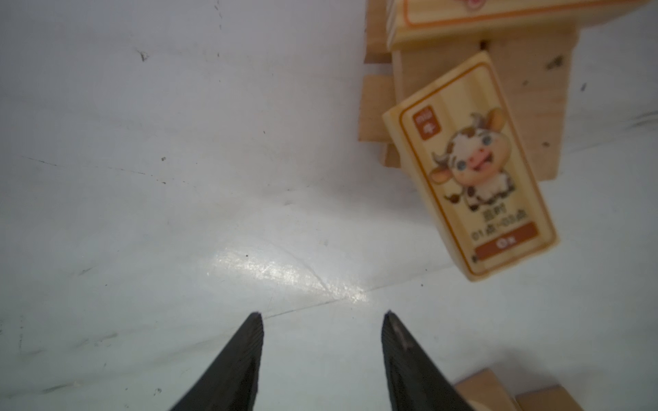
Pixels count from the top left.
Question: For this photo, is point x=511, y=177 or point x=443, y=313 closer to the camera?
Answer: Point x=511, y=177.

Question: For this image, determine the depth of point x=265, y=292. Measure in centimetres.
Answer: Approximately 15.5cm.

Question: So how far away from us is point x=362, y=330 in this picture (centimetres)?
Answer: Approximately 15.4cm.

Question: How distant is point x=443, y=313 from point x=511, y=177 (centimetres)?
Answer: Approximately 10.9cm.

Question: How far is point x=462, y=295 from me, looking through this camera (centimetres)?
Answer: Approximately 14.1cm.

Question: Judge whether point x=72, y=224 lies more than 10cm away from the camera. Yes or no?
Answer: Yes.

Question: What's the distance to point x=193, y=214 from the camera position (centimetres)?
Answer: Approximately 14.7cm.

